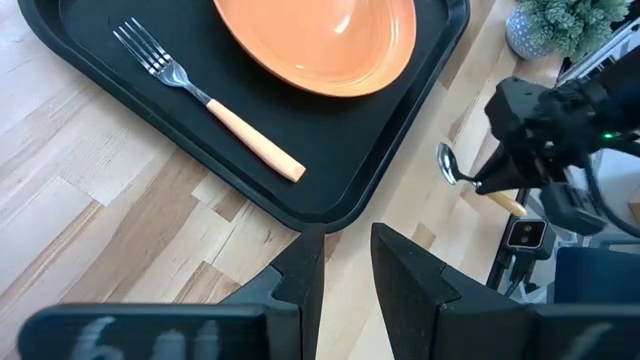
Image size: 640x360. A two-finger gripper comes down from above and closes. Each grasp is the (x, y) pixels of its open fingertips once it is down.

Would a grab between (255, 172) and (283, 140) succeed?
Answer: Yes

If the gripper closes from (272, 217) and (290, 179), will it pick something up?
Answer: No

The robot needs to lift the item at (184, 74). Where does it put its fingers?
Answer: [[220, 138], [244, 113]]

